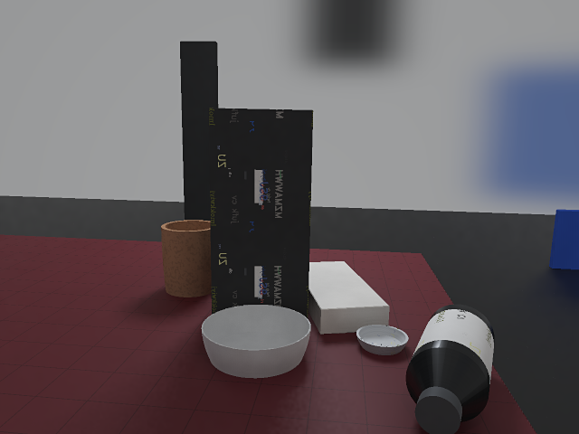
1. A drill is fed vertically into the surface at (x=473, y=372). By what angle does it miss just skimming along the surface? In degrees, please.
37°
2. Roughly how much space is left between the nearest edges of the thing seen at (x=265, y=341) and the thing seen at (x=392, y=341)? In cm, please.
5.3 cm
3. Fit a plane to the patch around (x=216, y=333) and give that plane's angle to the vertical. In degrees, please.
16°
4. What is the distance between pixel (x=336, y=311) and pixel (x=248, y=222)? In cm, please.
13.7 cm
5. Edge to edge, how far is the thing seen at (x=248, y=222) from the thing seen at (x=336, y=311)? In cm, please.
0.5 cm
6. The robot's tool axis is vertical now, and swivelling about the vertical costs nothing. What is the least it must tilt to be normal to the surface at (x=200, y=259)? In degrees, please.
89°
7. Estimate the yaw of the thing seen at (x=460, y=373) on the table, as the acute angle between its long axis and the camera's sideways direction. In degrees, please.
64°
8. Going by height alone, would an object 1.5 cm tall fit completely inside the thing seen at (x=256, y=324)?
Yes
